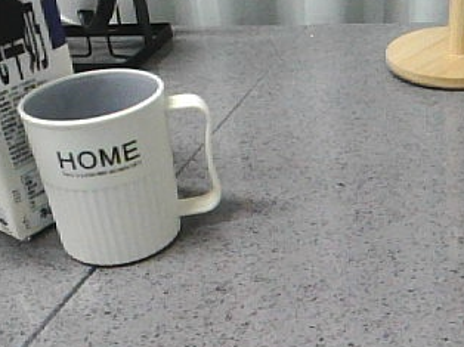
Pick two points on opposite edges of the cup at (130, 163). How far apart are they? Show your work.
Physical size ≈ 11.5 cm
Edges: (100, 70), (159, 250)
Size in the image = √((159 − 100)² + (250 − 70)²) = 189 px
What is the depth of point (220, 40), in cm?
79.5
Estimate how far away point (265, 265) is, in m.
0.420
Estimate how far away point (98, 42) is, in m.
0.814
